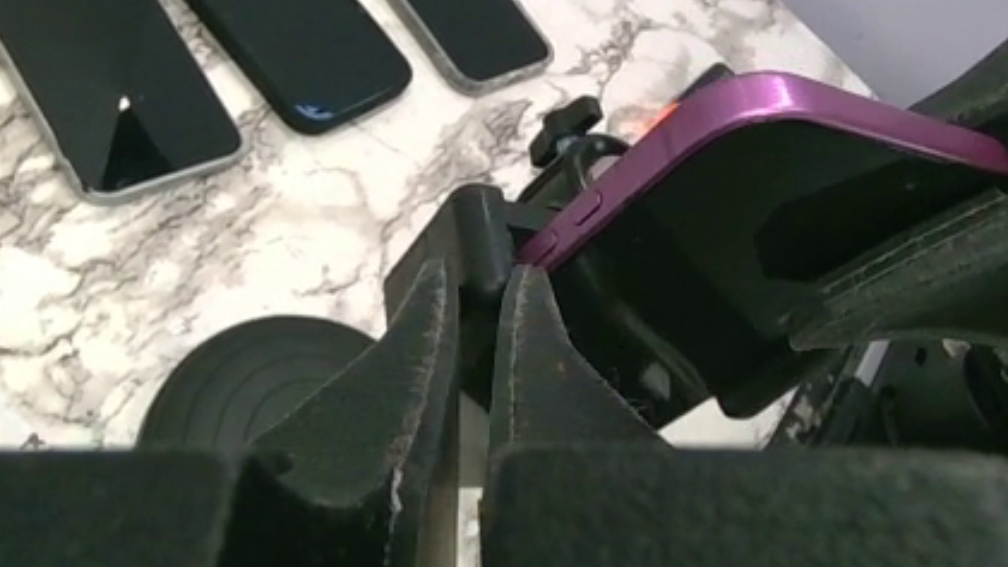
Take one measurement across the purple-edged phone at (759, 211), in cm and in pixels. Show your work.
True size ≈ 6.1 cm
Edge pixels: (593, 343), (891, 108)
Size in the image = √((891 − 593)² + (343 − 108)²) = 380 px
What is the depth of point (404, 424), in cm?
8.5
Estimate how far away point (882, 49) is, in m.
0.728
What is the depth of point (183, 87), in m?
0.394
